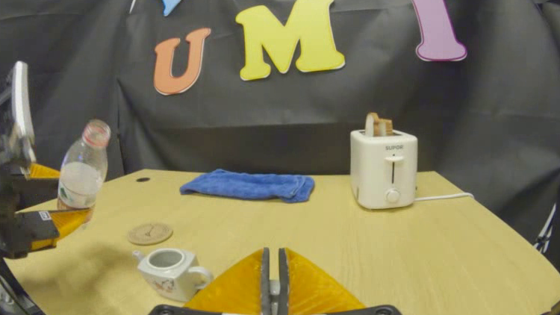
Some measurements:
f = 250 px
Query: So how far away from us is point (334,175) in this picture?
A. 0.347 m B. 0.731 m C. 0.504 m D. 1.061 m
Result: B
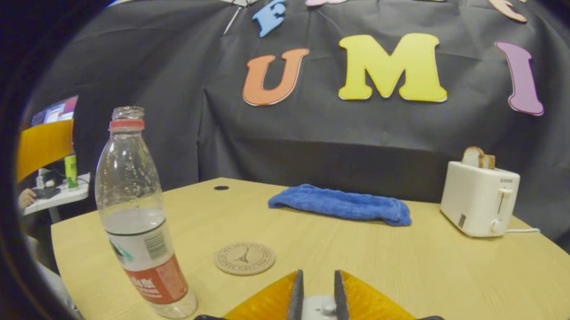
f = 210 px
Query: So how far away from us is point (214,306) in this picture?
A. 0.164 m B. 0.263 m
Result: A
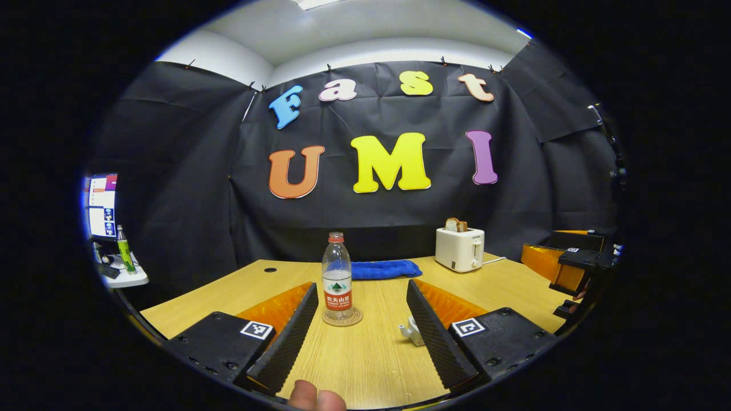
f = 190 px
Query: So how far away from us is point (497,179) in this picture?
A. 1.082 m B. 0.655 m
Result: B
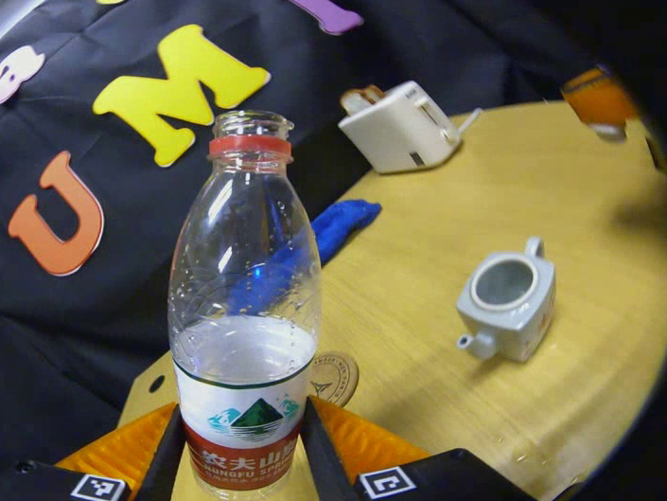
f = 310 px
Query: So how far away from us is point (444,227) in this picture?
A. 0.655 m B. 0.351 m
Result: B
